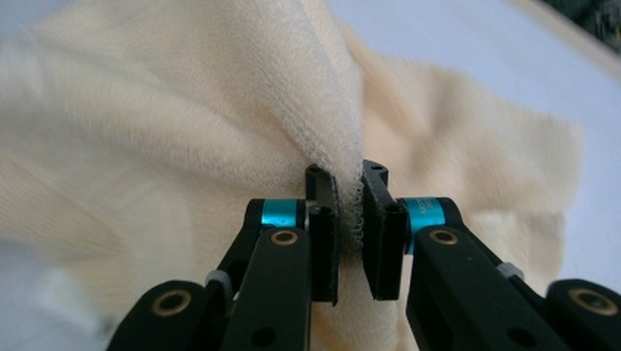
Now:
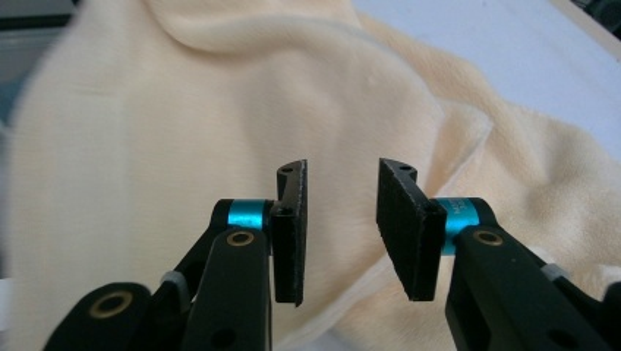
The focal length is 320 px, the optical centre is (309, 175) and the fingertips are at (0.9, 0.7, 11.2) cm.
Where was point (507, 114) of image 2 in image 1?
[385, 71]
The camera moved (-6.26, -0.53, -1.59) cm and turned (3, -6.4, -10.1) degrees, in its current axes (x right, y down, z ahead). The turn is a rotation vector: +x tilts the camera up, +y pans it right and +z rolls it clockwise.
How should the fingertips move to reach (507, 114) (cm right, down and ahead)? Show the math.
Same point in image 1: (385, 71)
Lens distortion: small
Without the rotation = (385, 71) rotated by (-3, 6.4, 10.1) degrees = (439, 104)
Disparity in x = 439 − 507 = -68 px
Pixels from centre = 439 − 309 = 130 px
Depth = (focal length × move right − pixels from centre × move ahead) ÷ disparity = (320 × (-6.26) − 130 × (-1.59)) ÷ (-68) = (-2003.2 − (-206.7)) ÷ (-68) = -1796.5 ÷ (-68) = 26.4 cm
Right of the camera = (x − centre x) × depth ÷ focal length = (507 − 309) × 26.4 ÷ 320 = 16.3 cm
Down from the camera = (y − centre y) × depth ÷ focal length = (114 − 175) × 26.4 ÷ 320 = -5.0 cm
From the fingertips = (right, down, depth) − fingertips = (16.3, -5.0, 26.4) − (0.9, 0.7, 11.2) = (15.4, -5.7, 15.2) cm
Between the fingers? no
